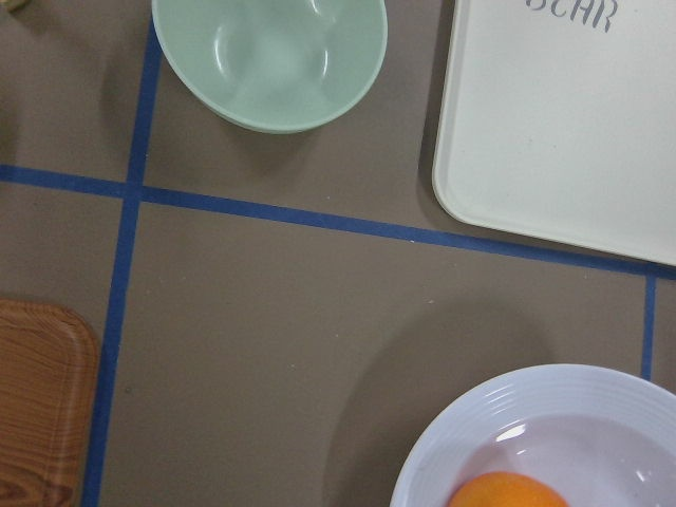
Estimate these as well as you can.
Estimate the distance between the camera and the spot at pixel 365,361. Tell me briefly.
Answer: Somewhere near 13.5 inches.
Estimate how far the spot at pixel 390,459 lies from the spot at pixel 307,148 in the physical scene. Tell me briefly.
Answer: 8.9 inches or so.
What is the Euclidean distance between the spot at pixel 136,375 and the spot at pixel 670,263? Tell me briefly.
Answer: About 16.0 inches apart.
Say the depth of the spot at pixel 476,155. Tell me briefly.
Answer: I'd say 14.4 inches.
